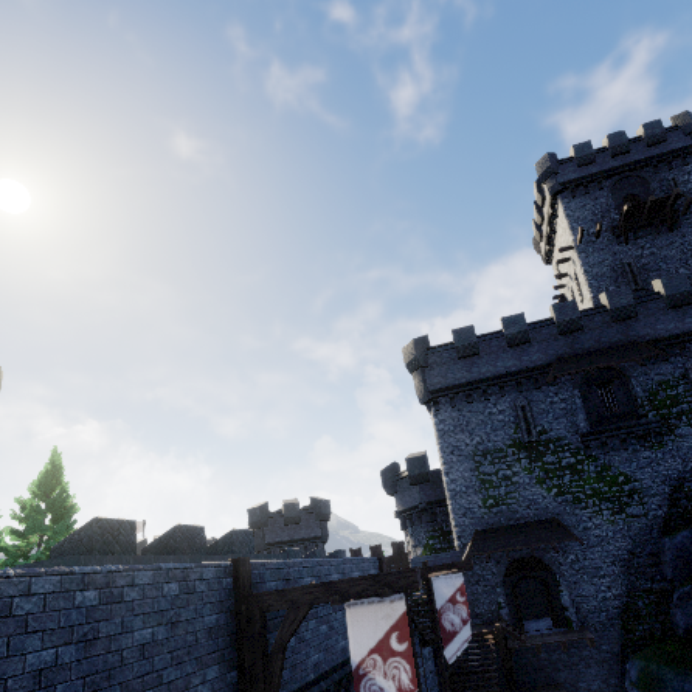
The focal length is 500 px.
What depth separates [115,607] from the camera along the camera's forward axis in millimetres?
6230

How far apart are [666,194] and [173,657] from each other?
41.7 metres

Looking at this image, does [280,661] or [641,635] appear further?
[641,635]

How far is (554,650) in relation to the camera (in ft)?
73.0

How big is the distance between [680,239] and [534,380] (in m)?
17.0

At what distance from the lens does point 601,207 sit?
121ft

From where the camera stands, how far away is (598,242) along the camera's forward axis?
35.9 meters

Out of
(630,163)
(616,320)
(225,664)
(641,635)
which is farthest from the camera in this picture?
(630,163)

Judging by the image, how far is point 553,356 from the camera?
2786 cm

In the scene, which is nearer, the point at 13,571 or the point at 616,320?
the point at 13,571

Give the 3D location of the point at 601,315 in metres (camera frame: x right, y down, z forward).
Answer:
(14.90, -1.67, 27.84)

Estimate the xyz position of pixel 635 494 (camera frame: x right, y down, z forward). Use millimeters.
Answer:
(15265, 7801, 23919)

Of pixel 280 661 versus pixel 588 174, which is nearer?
pixel 280 661

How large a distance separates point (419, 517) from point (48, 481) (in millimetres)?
23828

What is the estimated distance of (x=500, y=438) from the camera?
2741cm

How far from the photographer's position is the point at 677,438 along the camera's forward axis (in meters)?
24.3

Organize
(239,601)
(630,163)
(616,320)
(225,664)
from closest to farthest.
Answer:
(225,664)
(239,601)
(616,320)
(630,163)

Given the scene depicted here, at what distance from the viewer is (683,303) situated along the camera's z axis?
26292 mm

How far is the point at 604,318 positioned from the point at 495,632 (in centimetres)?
1814

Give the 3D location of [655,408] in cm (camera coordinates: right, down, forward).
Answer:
(1693, 345, 2523)

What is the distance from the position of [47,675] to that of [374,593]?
4.50 metres

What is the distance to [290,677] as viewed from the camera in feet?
31.5

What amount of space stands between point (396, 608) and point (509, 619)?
64.9 ft
